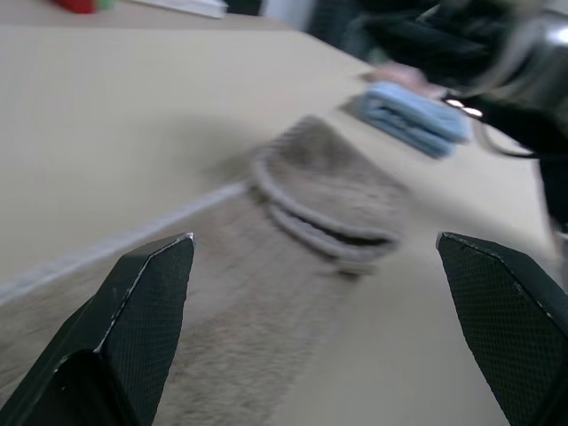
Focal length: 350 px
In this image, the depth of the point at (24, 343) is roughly 13.0 centimetres.
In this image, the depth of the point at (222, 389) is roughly 14.2 centimetres.
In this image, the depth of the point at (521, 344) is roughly 6.6 centimetres.
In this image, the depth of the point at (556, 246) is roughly 38.4 centimetres.
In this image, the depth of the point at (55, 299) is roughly 14.8 centimetres.
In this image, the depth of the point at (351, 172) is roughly 32.6 centimetres.
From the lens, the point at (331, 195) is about 28.5 centimetres away.
